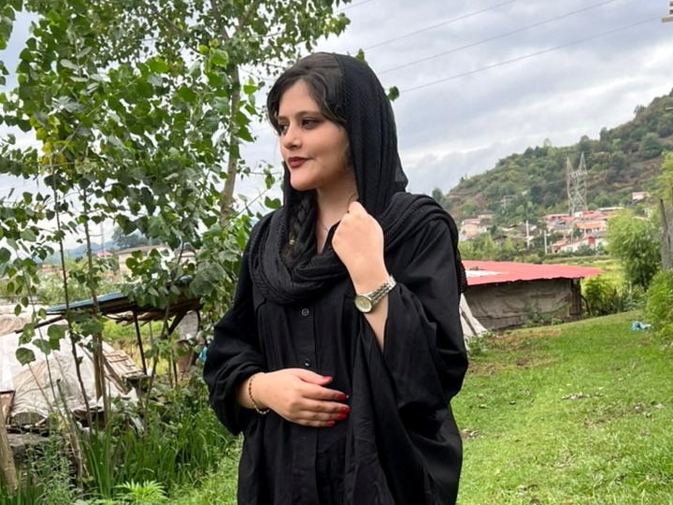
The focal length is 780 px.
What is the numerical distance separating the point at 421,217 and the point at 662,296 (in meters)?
12.8

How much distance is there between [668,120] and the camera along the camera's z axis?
56.5 m

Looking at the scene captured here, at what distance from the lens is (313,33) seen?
904 cm

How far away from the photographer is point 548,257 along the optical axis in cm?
4523

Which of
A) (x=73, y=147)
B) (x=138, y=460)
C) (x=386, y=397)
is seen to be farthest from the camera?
(x=138, y=460)

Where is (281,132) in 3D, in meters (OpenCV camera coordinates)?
(-0.11, -0.24, 1.55)

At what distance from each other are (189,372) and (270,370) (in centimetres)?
505

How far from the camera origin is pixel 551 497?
4.15m

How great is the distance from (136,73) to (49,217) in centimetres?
98

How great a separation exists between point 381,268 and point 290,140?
32 cm

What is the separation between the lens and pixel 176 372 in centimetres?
597

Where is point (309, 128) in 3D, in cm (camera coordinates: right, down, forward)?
(-5, -23, 145)

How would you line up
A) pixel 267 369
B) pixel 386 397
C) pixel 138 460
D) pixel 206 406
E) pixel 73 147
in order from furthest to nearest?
pixel 206 406, pixel 138 460, pixel 73 147, pixel 267 369, pixel 386 397

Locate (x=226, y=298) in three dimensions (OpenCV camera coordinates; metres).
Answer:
(-0.73, 0.31, 5.21)

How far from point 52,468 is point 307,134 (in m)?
3.70

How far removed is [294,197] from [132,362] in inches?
400

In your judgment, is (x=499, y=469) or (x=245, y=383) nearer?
(x=245, y=383)

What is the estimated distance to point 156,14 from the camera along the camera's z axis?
9328mm

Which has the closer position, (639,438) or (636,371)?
(639,438)

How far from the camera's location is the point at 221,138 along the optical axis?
15.1ft

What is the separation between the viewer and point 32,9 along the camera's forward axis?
495 centimetres

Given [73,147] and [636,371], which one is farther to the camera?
[636,371]

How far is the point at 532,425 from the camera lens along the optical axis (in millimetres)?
6851
